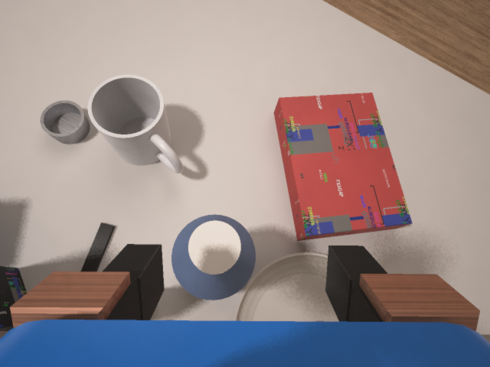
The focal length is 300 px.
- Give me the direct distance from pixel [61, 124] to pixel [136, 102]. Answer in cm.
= 9.8
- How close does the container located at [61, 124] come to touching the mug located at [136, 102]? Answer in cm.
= 2.8
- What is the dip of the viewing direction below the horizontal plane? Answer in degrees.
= 70
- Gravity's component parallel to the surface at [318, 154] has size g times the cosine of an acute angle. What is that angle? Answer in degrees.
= 90
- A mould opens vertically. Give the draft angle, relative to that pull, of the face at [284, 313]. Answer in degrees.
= 90
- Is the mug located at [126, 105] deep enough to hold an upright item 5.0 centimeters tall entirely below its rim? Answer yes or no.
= yes
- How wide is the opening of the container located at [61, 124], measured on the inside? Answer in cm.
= 4.0
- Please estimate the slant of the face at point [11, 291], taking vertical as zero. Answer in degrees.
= 0
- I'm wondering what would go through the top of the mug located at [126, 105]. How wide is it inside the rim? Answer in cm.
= 6.6
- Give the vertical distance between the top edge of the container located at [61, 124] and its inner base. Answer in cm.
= 1.8
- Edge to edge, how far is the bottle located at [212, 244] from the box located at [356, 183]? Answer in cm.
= 7.0
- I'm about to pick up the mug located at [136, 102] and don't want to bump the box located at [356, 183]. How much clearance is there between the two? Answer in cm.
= 12.2
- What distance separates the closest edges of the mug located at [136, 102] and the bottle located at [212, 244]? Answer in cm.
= 7.1
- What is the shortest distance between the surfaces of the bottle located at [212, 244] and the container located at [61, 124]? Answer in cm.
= 18.7
